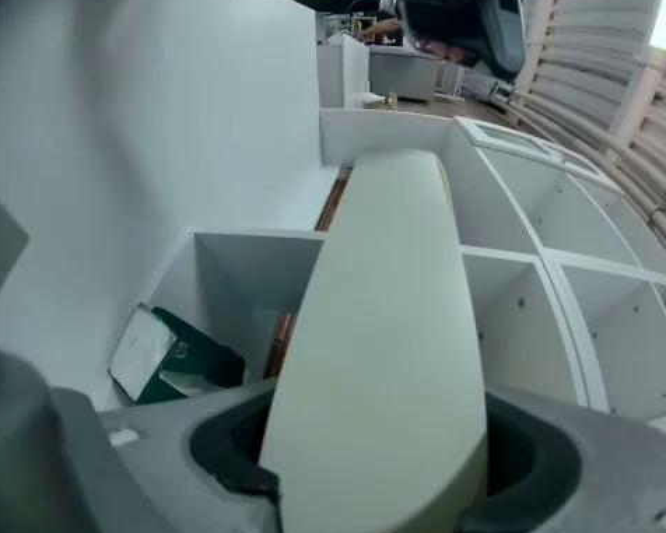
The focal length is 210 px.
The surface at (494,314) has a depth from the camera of 0.302 m.
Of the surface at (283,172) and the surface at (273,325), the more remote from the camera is the surface at (283,172).
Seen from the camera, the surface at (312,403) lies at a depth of 0.071 m.
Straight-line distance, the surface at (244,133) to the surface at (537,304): 0.606 m.
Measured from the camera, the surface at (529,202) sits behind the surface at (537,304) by 0.323 m.
